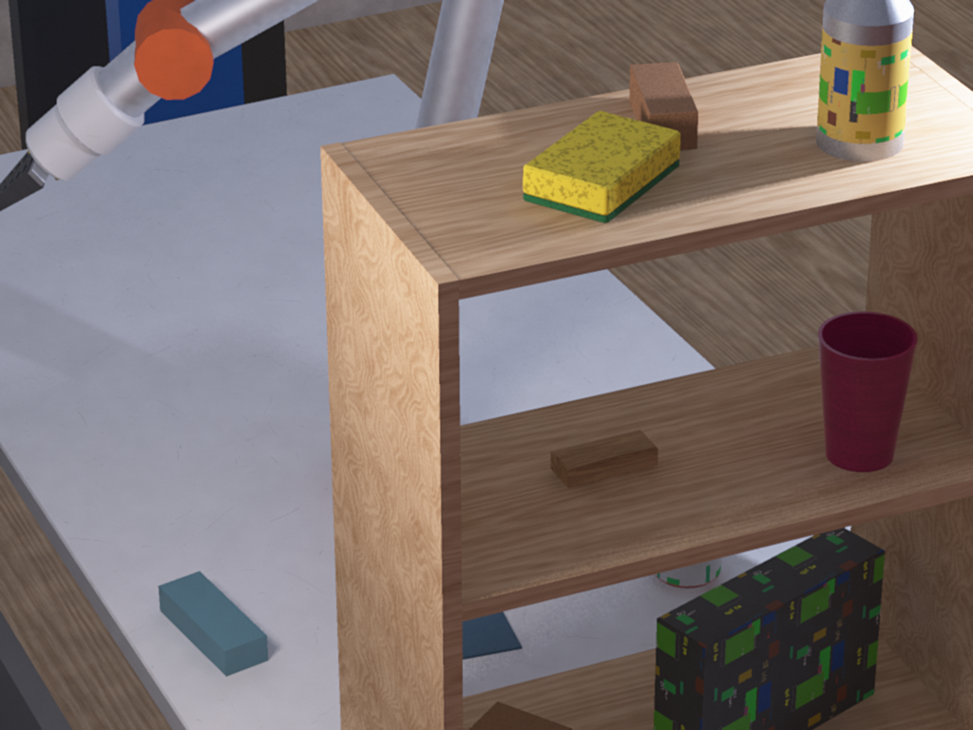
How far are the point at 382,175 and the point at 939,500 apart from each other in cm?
53.2

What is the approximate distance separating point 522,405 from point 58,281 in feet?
1.895

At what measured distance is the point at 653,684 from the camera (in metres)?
2.687

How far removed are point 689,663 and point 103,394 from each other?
89.3 cm

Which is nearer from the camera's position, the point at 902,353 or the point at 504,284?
the point at 504,284

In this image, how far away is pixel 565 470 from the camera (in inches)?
96.04

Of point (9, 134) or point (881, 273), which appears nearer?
point (881, 273)

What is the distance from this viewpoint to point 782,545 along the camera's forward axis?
2907 mm

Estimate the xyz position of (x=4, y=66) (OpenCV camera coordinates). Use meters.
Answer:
(-0.938, -0.582, 5.906)

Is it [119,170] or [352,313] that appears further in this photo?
[119,170]

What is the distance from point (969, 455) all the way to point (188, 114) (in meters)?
2.658

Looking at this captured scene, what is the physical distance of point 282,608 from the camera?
2818mm

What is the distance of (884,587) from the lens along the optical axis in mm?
2721

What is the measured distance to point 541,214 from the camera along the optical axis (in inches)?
88.63

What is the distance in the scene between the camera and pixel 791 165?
2.319 meters

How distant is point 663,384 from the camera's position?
2.587m

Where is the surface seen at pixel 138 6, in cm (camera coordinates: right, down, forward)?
(-55.3, -56.9, 481.6)
